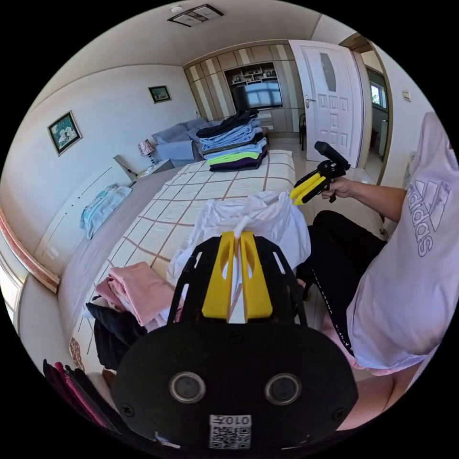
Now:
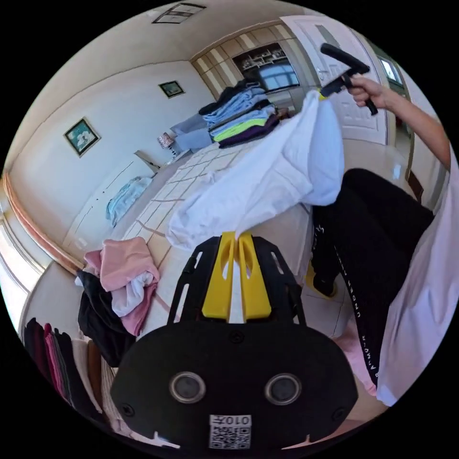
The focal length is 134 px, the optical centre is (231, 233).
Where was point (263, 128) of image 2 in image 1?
[255, 161]
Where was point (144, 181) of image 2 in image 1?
[122, 190]
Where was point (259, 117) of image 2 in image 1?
[254, 151]
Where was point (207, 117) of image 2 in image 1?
[203, 140]
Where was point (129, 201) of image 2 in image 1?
[106, 210]
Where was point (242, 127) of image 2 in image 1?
[236, 157]
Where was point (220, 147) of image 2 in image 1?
[211, 170]
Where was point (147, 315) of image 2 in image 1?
hidden
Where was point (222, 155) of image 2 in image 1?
[215, 180]
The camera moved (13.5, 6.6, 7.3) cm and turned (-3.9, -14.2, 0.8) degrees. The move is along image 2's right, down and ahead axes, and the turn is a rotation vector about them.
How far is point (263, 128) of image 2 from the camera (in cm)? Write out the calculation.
Match in image 1: (255, 161)
Lens distortion: too large to triangulate
Depth by eye ≈ 55.6 cm
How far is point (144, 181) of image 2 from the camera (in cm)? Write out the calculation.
Match in image 1: (122, 190)
Lens distortion: too large to triangulate
Depth by eye ≈ 141.6 cm
